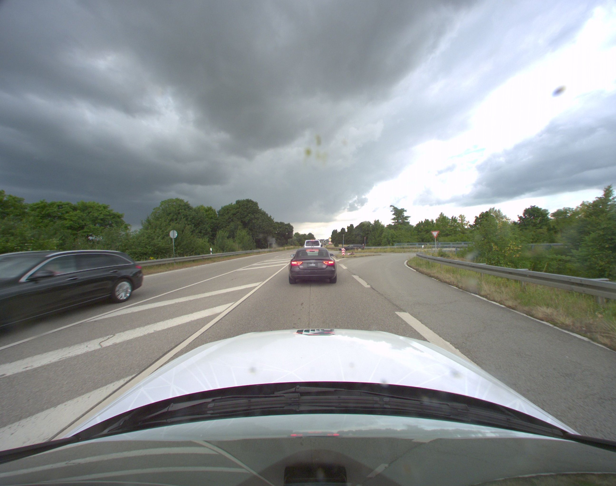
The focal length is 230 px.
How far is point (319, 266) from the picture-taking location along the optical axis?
26.1ft

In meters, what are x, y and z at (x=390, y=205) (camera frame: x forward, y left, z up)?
(54.57, -18.53, 8.52)

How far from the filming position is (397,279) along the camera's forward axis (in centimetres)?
960

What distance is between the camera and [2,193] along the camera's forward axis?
24.1m

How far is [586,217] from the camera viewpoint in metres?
25.7

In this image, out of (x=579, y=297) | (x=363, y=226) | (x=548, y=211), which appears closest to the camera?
(x=579, y=297)

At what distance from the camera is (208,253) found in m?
25.0

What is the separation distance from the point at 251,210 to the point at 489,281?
158ft

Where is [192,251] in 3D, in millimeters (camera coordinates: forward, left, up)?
(19913, 10361, -827)

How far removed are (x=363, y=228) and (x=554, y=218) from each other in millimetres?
44965

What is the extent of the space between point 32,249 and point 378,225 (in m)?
66.0

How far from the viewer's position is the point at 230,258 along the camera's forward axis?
25.1 metres

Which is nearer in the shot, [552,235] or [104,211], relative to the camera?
[104,211]

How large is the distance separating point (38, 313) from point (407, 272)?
12544 mm

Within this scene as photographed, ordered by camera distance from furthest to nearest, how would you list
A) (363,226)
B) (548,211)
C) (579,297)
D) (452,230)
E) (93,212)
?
(363,226) > (452,230) > (548,211) > (93,212) > (579,297)

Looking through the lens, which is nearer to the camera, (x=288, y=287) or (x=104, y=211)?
(x=288, y=287)

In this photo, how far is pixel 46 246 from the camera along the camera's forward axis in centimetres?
952

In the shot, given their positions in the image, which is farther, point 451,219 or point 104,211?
point 451,219

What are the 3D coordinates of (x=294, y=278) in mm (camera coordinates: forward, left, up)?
(8093, 617, -1298)

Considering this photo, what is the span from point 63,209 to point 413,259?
49654 mm

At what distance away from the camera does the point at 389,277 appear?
10094mm

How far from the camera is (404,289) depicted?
24.5 feet

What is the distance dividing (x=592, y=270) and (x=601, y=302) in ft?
34.3
